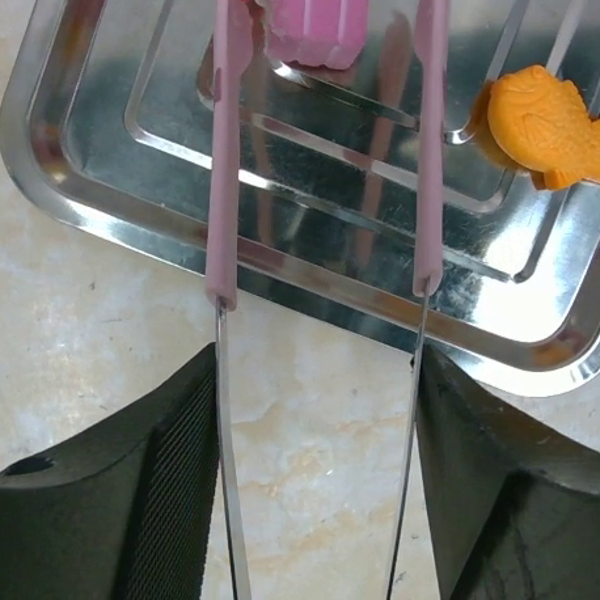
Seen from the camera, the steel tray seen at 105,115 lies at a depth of 0.224 m.
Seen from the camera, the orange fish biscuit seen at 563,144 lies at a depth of 0.211 m.
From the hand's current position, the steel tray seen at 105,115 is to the left.
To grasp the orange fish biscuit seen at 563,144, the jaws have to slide right.
